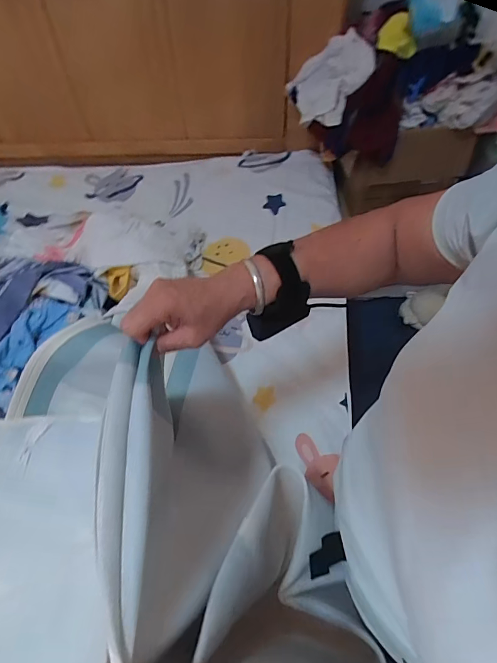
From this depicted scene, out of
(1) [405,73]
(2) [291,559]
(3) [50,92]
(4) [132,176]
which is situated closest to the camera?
(2) [291,559]

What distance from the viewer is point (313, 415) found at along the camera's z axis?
2.916 ft

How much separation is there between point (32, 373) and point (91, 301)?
213 mm

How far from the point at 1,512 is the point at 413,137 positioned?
1.200m

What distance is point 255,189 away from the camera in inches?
45.73

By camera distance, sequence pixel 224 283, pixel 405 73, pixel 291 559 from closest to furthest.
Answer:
pixel 224 283, pixel 291 559, pixel 405 73

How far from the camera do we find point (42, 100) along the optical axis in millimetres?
1128

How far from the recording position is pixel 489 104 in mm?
859

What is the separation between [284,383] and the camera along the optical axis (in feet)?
3.030

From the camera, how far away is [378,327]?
1.370 meters

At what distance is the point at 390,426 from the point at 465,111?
34.66 inches

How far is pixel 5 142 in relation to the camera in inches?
49.97

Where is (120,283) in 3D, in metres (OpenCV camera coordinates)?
(-0.308, -0.116, 0.972)

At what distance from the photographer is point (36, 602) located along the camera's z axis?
2.511ft

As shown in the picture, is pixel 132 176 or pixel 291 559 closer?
pixel 291 559

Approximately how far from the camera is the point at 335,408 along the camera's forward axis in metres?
0.876

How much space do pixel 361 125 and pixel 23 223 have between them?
931mm

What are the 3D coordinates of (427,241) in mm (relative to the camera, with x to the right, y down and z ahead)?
(180, -91, 406)

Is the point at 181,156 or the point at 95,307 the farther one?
the point at 181,156

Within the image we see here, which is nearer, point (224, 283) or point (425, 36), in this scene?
point (224, 283)

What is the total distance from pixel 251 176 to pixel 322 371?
2.067ft

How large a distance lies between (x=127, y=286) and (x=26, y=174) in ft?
2.227

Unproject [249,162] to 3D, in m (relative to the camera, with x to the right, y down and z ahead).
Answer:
(0.003, -0.499, 1.191)
